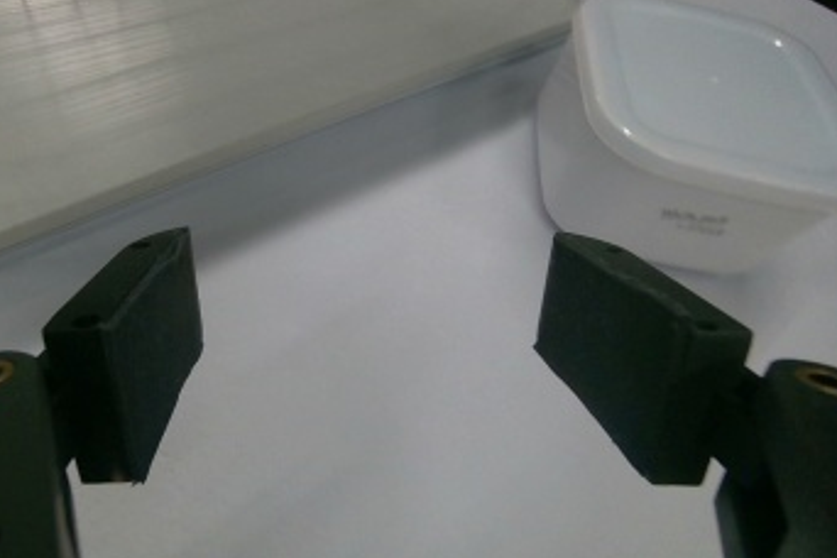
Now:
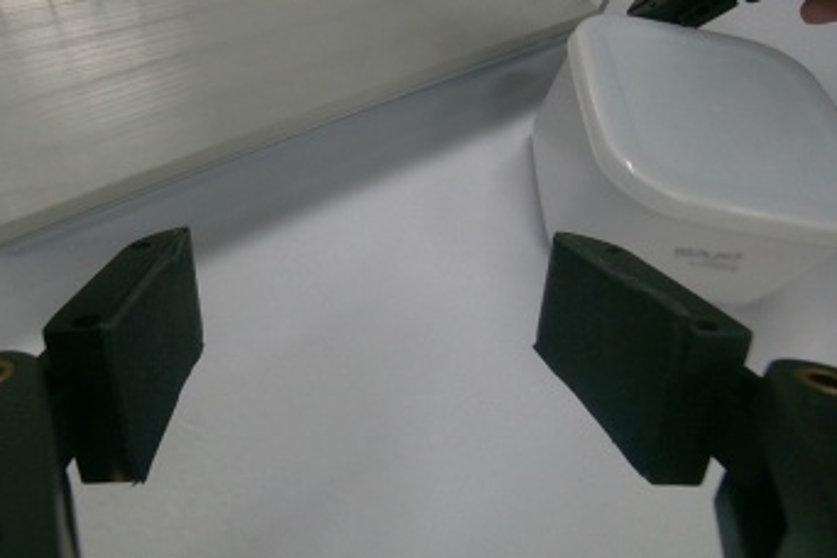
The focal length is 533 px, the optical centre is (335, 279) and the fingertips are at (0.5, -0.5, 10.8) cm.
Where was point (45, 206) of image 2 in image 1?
[13, 224]
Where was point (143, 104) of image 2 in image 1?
[125, 112]
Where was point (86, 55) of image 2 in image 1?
[63, 62]
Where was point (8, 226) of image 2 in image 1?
out of view
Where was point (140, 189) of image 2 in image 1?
[120, 202]
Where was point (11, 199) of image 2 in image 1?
out of view
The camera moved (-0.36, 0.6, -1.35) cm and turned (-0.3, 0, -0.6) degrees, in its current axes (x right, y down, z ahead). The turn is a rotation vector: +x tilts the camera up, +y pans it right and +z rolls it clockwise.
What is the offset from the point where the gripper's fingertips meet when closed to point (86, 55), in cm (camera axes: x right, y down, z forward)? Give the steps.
Match in image 1: (63, 62)
Lens distortion: small
Corrected for the turn = (63, 62) rotated by (0.3, 0, 0.6) degrees = (65, 56)
Parallax in x = 65 - 86 = -21 px
Pixels from centre = 65 - 335 = -270 px
Depth = (focal length × move right - pixels from centre × move ahead) / parallax = (533 × (-0.36) - (-270) × (-1.35)) / (-21) = (-191.88 - 364.5) / (-21) = -556.38 / (-21) = 26.5 cm
Right of the camera ≈ -12.5 cm
Down from the camera ≈ -11.3 cm
From the fingertips = (right, down, depth) - fingertips = (-12.5, -11.3, 26.5) - (0.5, -0.5, 10.8) = (-13.0, -10.8, 15.7) cm
Is that point where the fingertips would close? no
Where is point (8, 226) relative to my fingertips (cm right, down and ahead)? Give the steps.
Match in image 1: out of view, so can't triangulate
Estimated depth ≈ 20.3 cm
Right of the camera = (x - centre x) × depth / focal length = (8 - 335) × 20.3 / 533 = -12.5 cm
Down from the camera = (y - centre y) × depth / focal length = (226 - 279) × 20.3 / 533 = -2.0 cm
From the fingertips = (right, down, depth) - fingertips = (-12.5, -2.0, 20.3) - (0.5, -0.5, 10.8) = (-13.0, -1.5, 9.5) cm
Is that point where the fingertips would close? no
